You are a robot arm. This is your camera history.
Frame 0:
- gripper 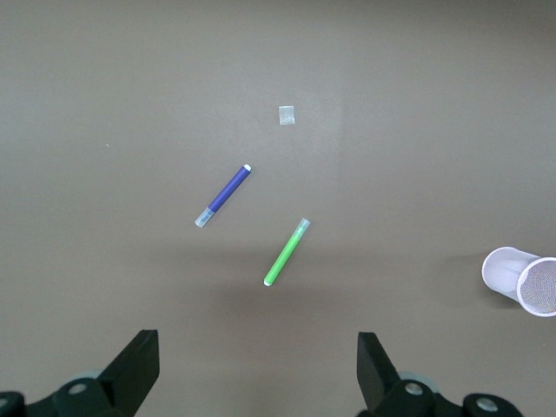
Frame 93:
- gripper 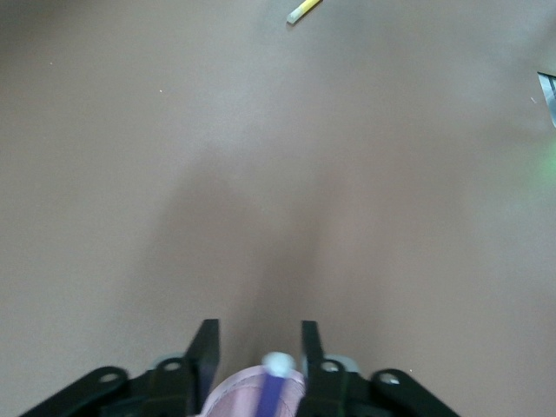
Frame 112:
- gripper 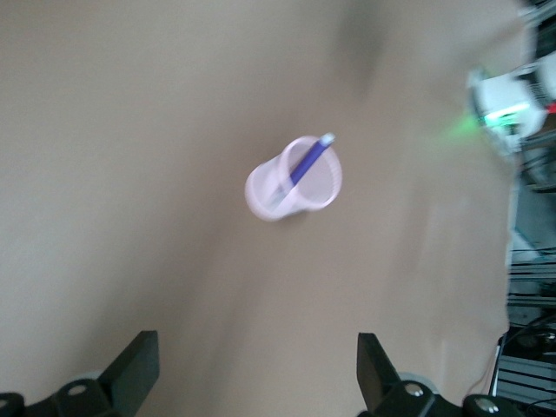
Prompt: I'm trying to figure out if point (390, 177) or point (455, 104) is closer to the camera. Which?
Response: Point (390, 177)

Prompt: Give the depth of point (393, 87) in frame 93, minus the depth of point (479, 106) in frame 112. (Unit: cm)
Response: -33.9 cm

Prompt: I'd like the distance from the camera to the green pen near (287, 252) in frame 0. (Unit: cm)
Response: 57.1 cm

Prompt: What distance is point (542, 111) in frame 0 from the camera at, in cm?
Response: 55.0 cm

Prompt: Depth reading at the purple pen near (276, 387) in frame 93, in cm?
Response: 22.0 cm

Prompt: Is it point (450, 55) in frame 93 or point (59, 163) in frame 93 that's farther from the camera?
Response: Point (450, 55) in frame 93

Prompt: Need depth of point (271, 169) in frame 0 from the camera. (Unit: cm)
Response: 56.2 cm

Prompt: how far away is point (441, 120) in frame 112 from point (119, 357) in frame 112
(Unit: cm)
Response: 80.7 cm

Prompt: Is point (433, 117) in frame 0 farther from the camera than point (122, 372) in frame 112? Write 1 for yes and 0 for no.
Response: 1

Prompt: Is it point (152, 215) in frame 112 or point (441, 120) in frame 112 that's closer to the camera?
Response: Point (152, 215) in frame 112

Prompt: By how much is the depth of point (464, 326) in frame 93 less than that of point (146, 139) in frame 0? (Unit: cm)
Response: 20.9 cm

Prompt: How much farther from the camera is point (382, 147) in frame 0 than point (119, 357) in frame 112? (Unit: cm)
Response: 43.3 cm

